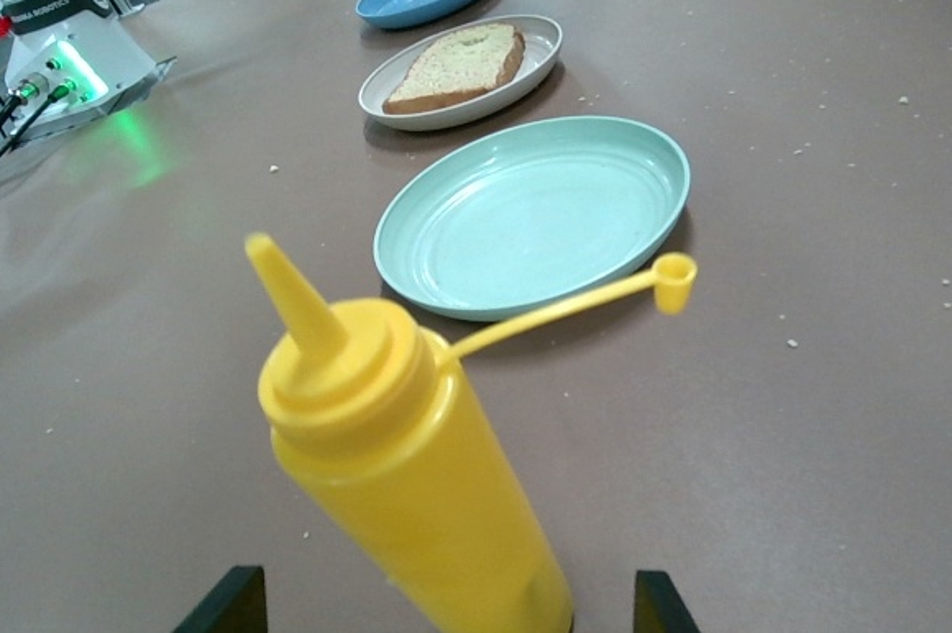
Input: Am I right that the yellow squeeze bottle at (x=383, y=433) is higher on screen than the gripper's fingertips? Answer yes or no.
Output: Yes.
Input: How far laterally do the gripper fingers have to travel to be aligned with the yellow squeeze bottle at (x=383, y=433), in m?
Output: left 0.013
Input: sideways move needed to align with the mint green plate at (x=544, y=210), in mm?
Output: right 43
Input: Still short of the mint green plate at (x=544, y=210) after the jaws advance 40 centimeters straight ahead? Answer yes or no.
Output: No.
